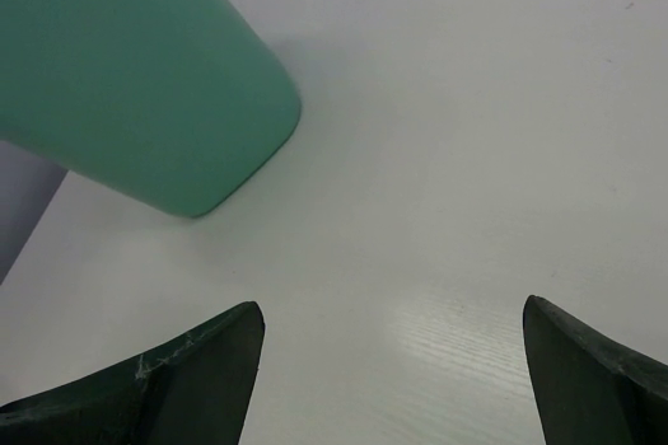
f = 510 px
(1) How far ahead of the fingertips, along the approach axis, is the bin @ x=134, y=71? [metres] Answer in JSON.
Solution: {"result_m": 0.251}
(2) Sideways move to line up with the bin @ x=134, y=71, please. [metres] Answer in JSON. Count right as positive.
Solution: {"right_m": -0.194}
